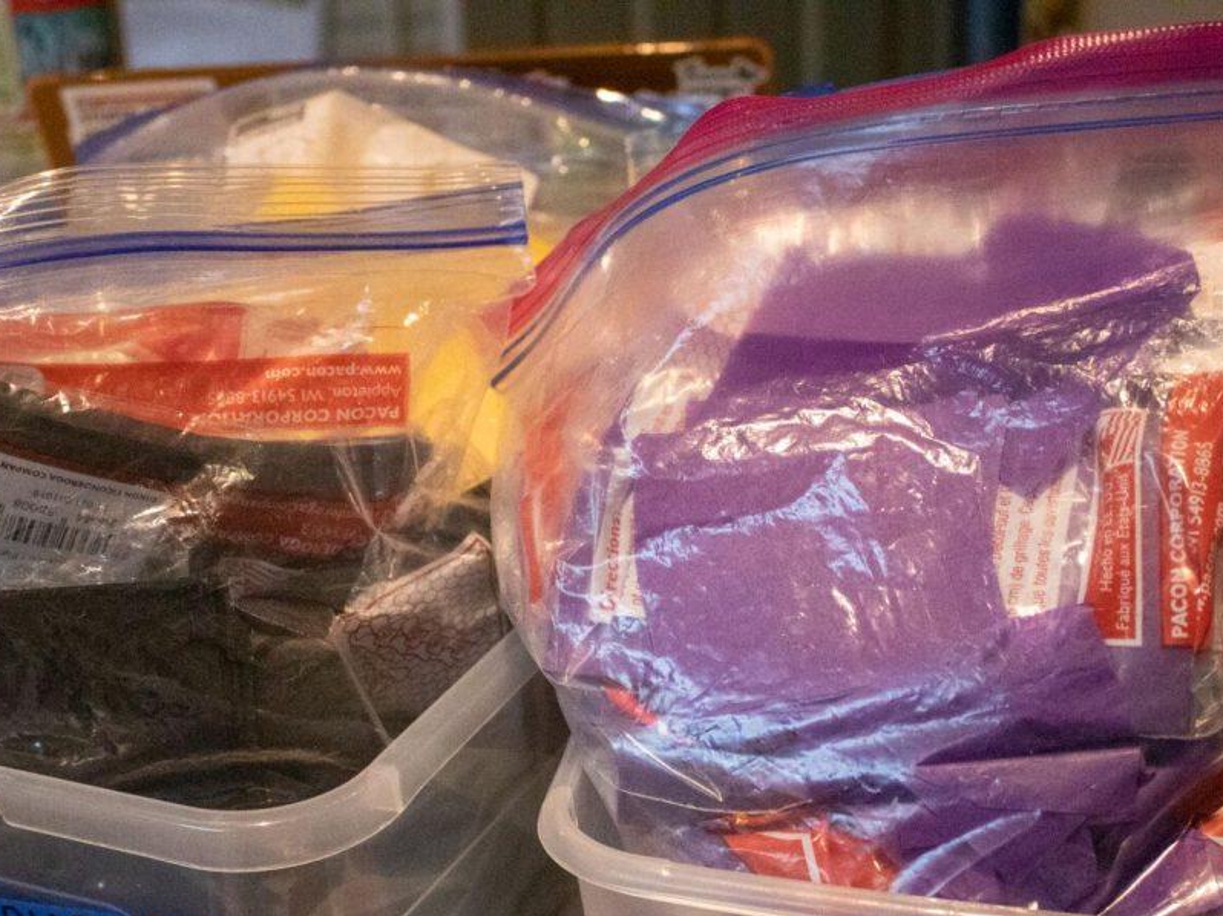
Query: Along its longest axis, how long is the ziplock bag near <416, 130>? (Unit: cm) Return JSON.
Result: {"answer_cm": 28.1}
Query: If I'm looking through this camera, how far away is the transparent plastic tub near <262, 886>? (Unit: cm) Return JSON.
Result: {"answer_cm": 52.7}
Query: what depth is the plastic container rim near <123, 809> at
(Unit: cm) Return JSON.
Result: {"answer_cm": 52.1}
